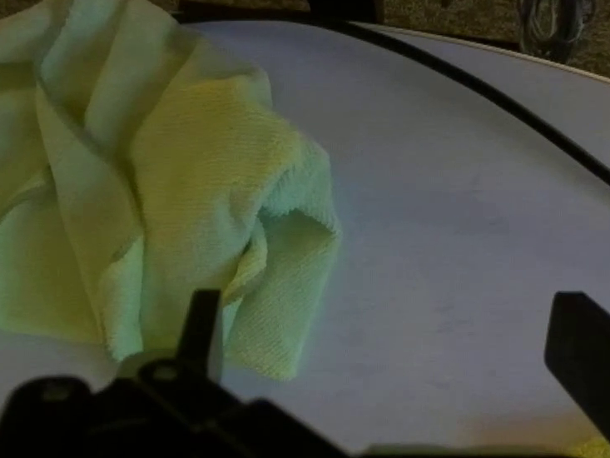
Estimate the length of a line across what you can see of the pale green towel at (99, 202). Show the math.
True span ≈ 19.0 cm
Edge pixels: (66, 338), (149, 3)
Span in pixels = √((149 − 66)² + (338 − 3)²) = 345 px
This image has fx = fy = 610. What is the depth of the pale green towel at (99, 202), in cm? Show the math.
Distance from the camera = focal length × true span ÷ span in pixels = 610 × 19.0 ÷ 345 = 33.6 cm
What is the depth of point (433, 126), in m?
0.303
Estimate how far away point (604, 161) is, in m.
0.283
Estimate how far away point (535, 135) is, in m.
0.292
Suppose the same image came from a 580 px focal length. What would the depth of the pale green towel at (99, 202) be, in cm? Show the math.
Distance from the camera = focal length × true span ÷ span in pixels = 580 × 19.0 ÷ 345 = 31.9 cm
